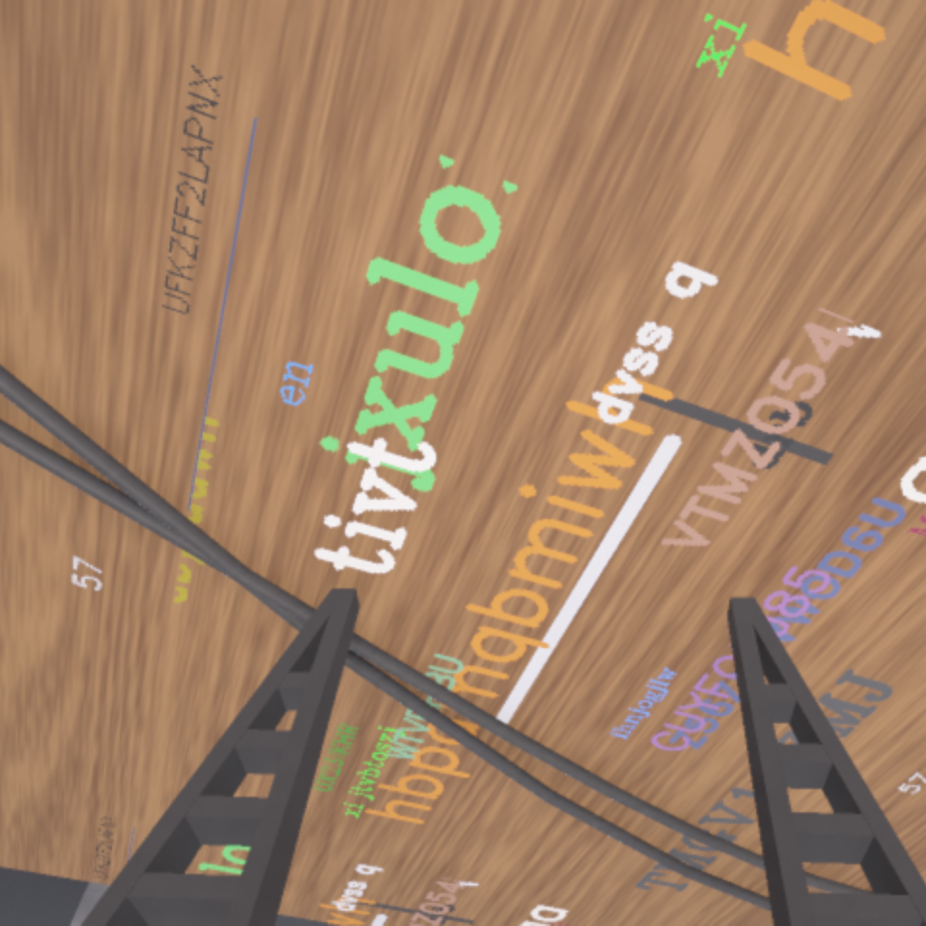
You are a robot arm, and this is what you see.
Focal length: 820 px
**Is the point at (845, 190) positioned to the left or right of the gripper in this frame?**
right

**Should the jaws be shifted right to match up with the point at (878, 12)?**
Yes.

